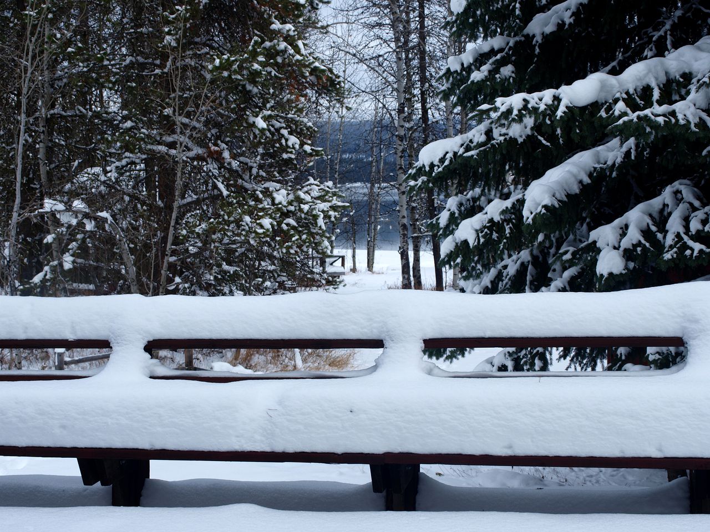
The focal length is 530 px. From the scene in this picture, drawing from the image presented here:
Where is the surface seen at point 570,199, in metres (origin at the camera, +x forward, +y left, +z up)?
(3.71, -1.52, 0.47)

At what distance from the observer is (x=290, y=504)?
228cm

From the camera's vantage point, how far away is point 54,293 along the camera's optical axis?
8.56 metres

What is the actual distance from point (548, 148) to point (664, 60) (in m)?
0.90

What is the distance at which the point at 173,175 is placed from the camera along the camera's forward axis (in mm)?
8305

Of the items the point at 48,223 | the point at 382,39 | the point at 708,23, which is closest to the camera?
the point at 708,23

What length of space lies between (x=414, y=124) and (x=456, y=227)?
1050cm

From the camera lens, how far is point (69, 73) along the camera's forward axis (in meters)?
8.27

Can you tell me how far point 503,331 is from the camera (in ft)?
6.95

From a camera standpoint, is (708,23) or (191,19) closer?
(708,23)

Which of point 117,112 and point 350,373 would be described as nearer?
point 350,373

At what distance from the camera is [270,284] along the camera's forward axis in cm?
950

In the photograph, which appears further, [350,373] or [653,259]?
[653,259]

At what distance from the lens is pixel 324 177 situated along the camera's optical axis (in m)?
28.6

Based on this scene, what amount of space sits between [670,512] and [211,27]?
922 cm

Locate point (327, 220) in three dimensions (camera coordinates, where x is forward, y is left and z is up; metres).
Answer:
(9.08, 0.47, 0.78)

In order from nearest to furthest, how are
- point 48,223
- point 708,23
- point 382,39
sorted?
point 708,23
point 48,223
point 382,39

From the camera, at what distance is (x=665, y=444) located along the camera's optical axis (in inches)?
69.6

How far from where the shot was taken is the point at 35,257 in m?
9.27

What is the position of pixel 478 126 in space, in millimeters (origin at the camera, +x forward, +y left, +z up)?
(4008, -945, 1063)

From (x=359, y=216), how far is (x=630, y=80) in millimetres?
28727

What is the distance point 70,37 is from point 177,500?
332 inches

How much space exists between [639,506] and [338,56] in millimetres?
13363
